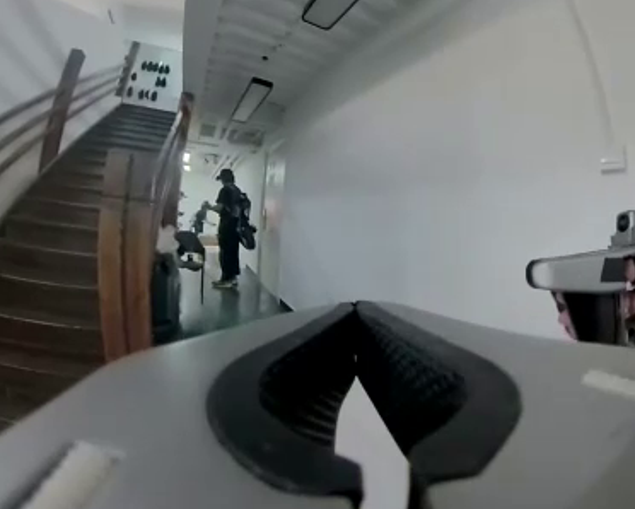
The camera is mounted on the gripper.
camera to point (x=263, y=286) distance pls
In metres, please. Digits only.
4.12

Camera distance of point (x=273, y=243)? In metres, please. Digits only.
3.59

Is the camera more than 4 m away from point (x=343, y=117)? Write 1 for yes and 0 for no.
0

Checking: how far is point (x=229, y=69) from my camera right now? In metres, please. Digits only.
2.25

Where along the depth axis is point (x=538, y=156), counting from the camera? In metres, please. Digits only.
0.71

For this image, is the camera closer to point (x=456, y=310) or not, when compared with point (x=164, y=82)? Write 1 for yes and 0 for no.
1

Work out how far point (x=273, y=243) is from point (x=164, y=82). In metres, please. Digits only.
5.22

Length of the straight line joining point (x=538, y=156) and point (x=343, y=117)? In metres, please. Digits only.
1.56

